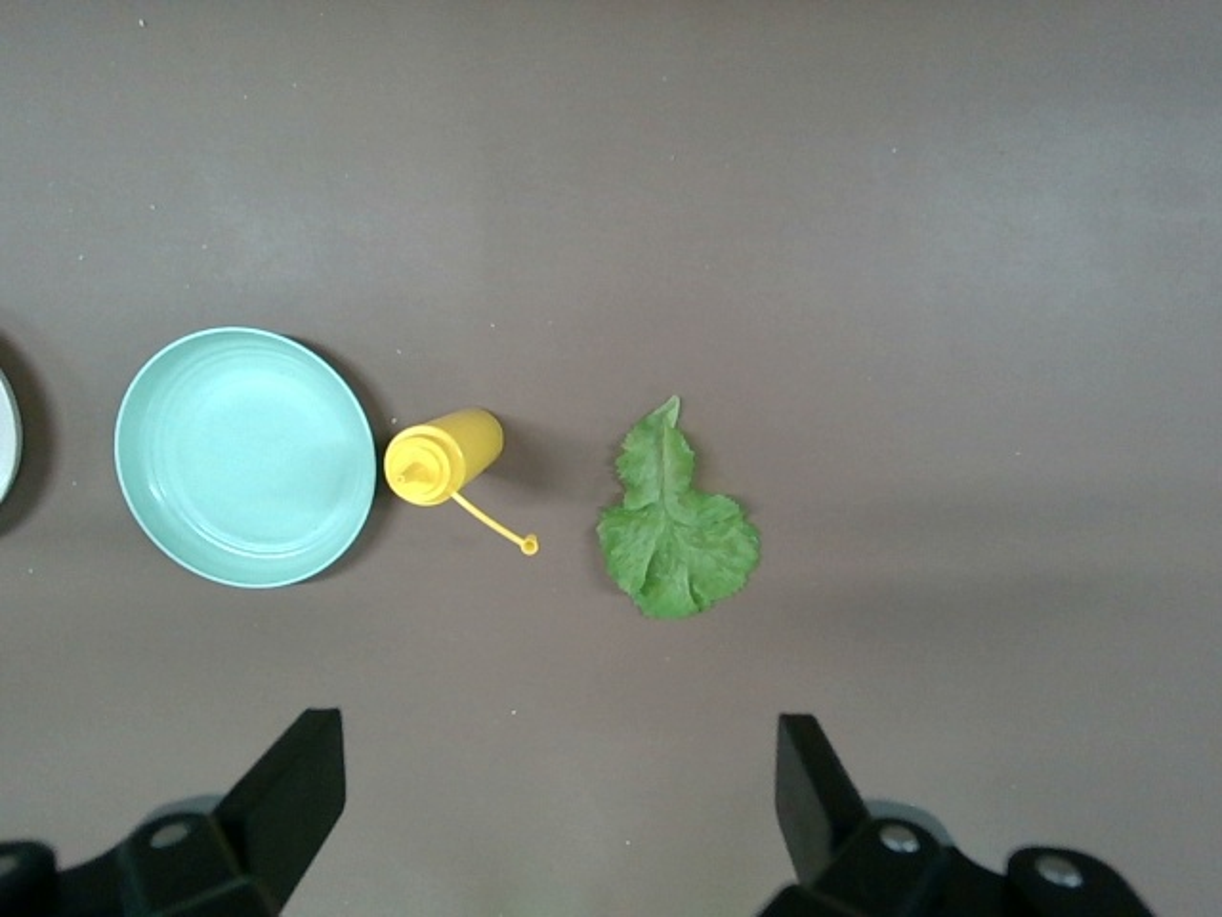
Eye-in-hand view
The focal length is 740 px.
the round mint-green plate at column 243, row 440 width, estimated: 198mm
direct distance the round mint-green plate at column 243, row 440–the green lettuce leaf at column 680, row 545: 345mm
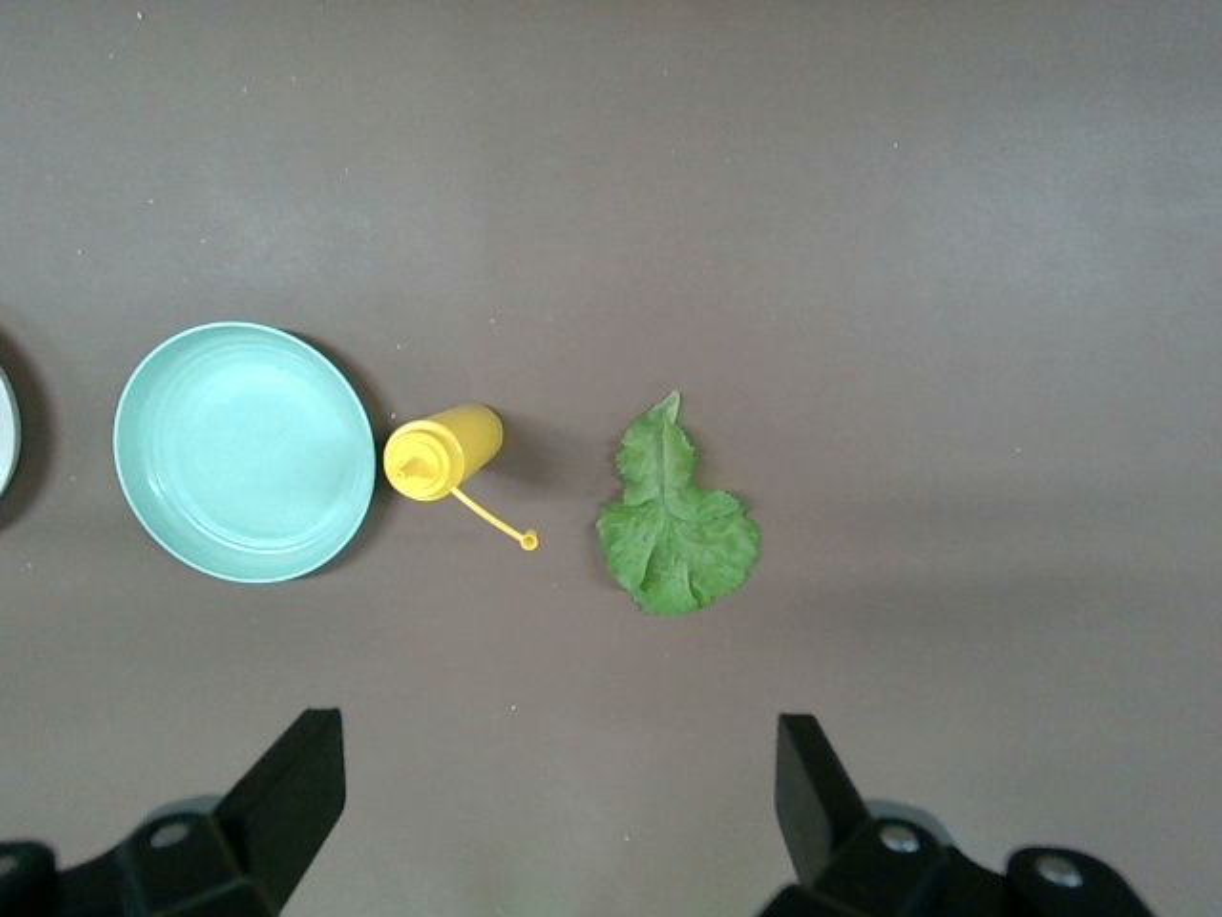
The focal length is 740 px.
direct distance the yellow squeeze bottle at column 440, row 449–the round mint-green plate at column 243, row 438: 238mm
